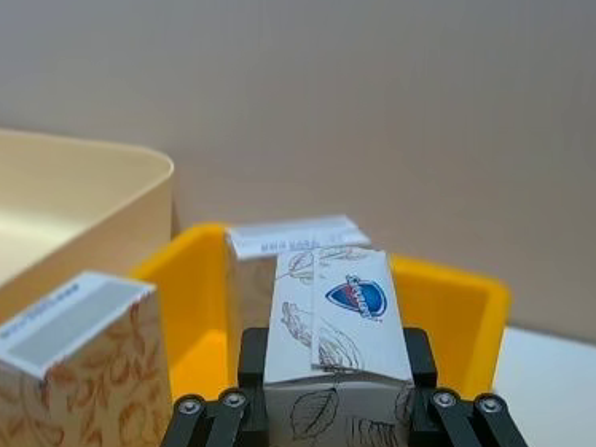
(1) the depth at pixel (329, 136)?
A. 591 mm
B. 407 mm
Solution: B.
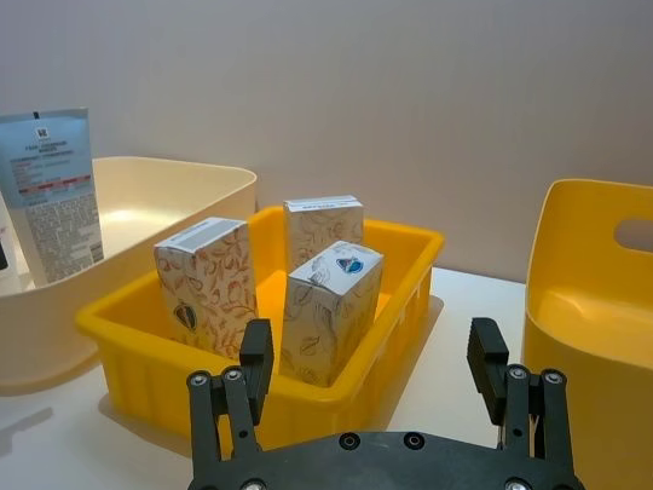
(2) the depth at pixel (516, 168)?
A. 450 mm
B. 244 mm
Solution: A.
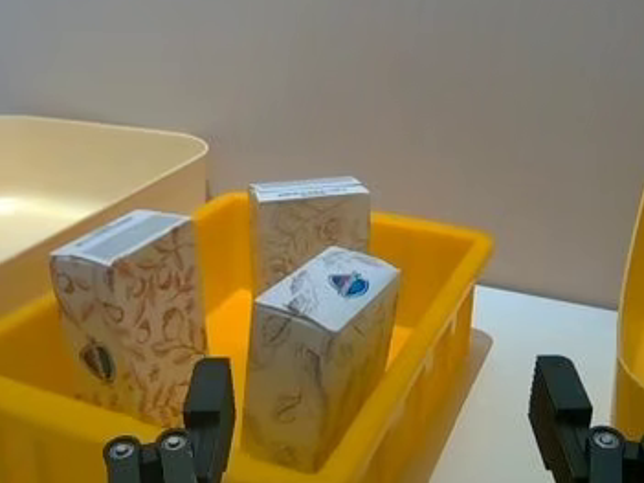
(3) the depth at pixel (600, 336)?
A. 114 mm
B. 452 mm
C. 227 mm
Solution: B.
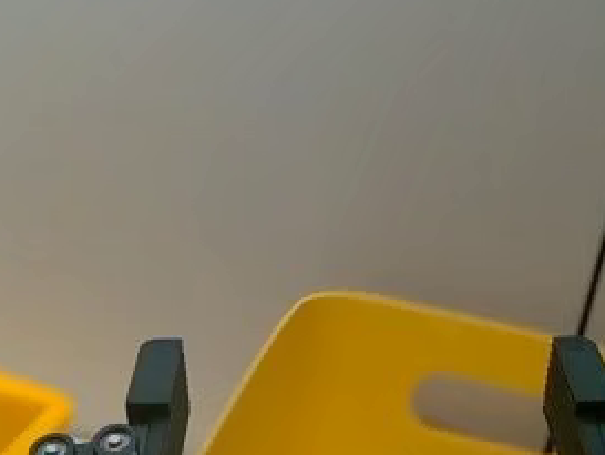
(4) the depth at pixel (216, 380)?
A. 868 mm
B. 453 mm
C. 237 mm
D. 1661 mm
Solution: B.
